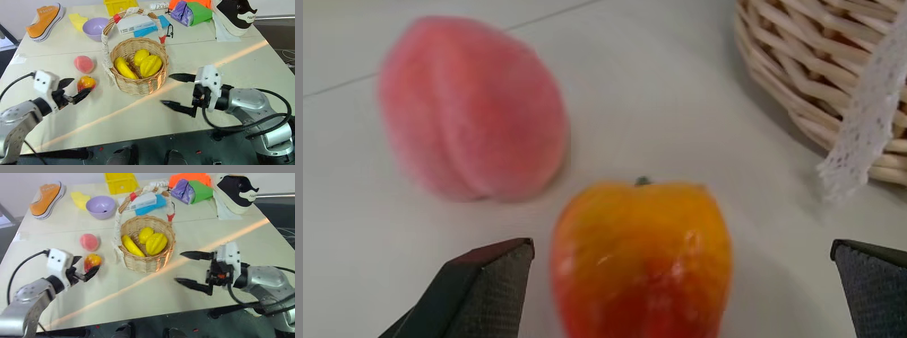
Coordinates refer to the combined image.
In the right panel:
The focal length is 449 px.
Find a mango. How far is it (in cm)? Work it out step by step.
Position in the image: (641, 293)
Endpoints: (555, 302), (726, 302)
Apparent span = 726 - 555 = 171 px
Real span ≈ 4.7 cm
Depth = focal length × real span / apparent span = 449 × 4.7 / 171 = 12.3 cm
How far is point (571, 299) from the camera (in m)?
0.12
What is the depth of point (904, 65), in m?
0.14
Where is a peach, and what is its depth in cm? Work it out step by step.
Position in the image: (468, 109)
Endpoints: (381, 107), (566, 111)
Apparent span = √((566 - 381)² + (111 - 107)²) = 185 px
Real span ≈ 6.4 cm
Depth = focal length × real span / apparent span = 449 × 6.4 / 185 = 15.5 cm
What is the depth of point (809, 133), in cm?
19.4
